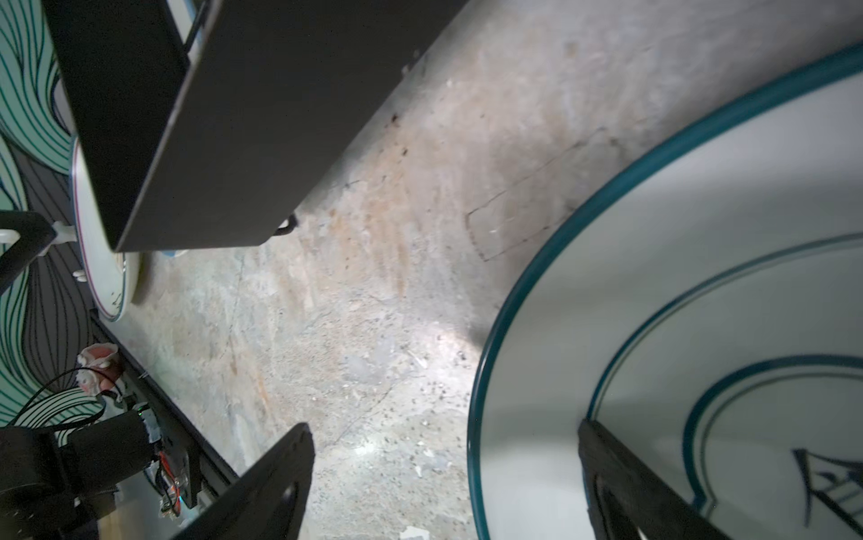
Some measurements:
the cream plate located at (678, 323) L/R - right
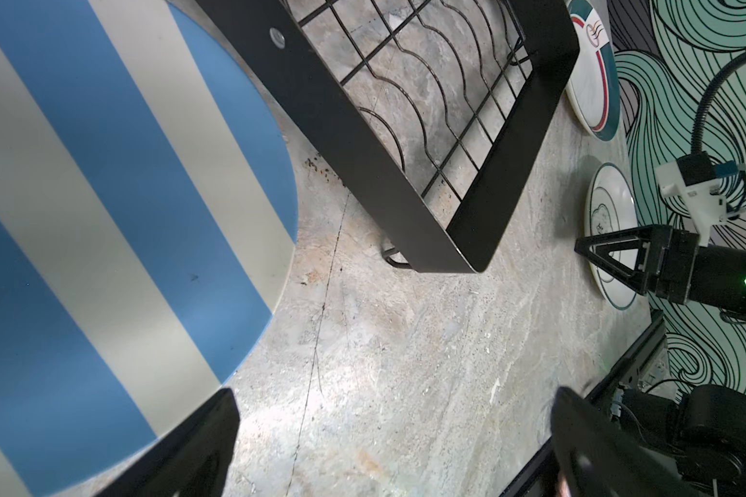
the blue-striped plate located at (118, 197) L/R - left
